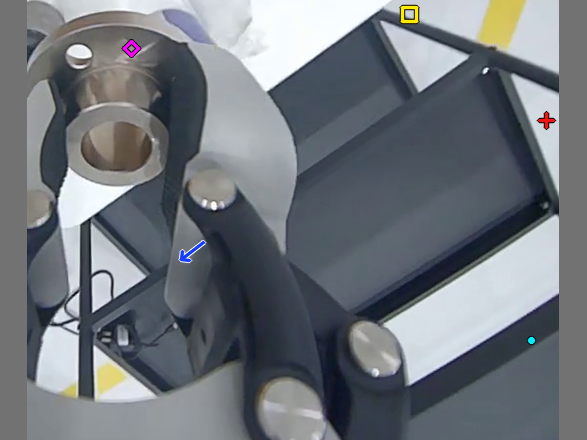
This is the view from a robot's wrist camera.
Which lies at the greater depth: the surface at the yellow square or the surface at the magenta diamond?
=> the surface at the yellow square
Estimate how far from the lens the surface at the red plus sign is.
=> around 58.6 inches
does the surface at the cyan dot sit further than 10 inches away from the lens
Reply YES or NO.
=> YES
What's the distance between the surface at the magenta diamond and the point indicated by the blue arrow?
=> around 2.2 inches
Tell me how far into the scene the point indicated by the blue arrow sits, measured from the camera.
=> around 3.6 inches
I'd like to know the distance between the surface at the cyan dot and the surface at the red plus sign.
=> around 44.1 inches
